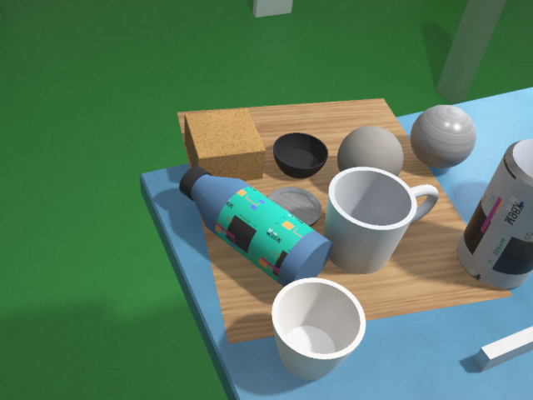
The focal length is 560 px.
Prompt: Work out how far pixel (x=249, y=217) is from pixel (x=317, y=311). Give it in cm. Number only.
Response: 9

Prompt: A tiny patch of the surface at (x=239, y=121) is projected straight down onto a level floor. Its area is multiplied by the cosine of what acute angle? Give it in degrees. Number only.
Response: 0

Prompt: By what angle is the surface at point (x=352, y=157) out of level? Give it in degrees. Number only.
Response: 64

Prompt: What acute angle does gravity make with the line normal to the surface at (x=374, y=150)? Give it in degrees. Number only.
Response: 36

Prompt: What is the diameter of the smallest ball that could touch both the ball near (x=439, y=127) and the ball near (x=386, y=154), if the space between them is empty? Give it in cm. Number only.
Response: 3

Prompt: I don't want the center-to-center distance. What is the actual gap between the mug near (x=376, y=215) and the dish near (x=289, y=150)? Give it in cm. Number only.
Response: 6

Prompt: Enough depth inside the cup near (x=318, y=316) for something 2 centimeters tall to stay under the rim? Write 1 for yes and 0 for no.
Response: 1

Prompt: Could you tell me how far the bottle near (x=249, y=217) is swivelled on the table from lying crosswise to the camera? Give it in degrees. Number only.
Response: 41

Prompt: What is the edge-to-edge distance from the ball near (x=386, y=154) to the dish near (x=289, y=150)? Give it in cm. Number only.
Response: 1

